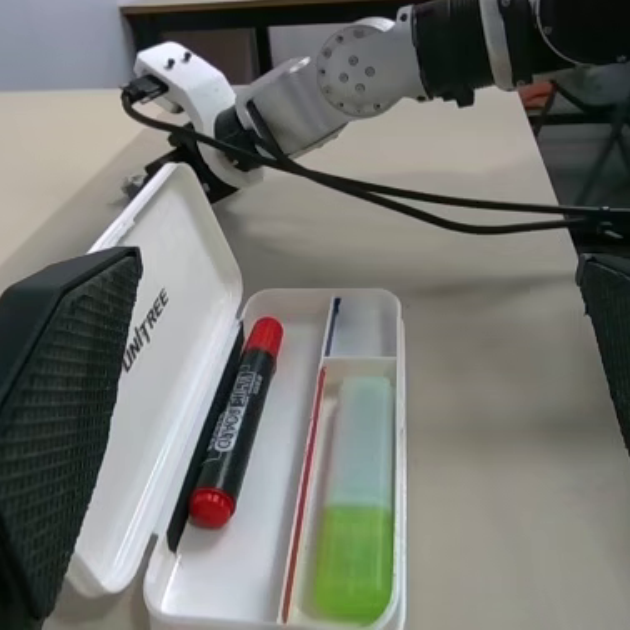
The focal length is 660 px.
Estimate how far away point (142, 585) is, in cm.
23.2
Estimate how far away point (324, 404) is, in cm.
29.8
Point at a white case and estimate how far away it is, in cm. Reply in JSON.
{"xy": [225, 579], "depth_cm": 23.1}
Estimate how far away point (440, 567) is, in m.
0.232
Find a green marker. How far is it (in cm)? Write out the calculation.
Location: (355, 542)
Edge pixels: (326, 495), (393, 502)
Size in the image = √((393 − 326)² + (502 − 495)²) = 67 px
Actual size ≈ 2.5 cm
Depth = focal length × actual size / size in the image = 660 × 2.5 / 67 = 24.6 cm
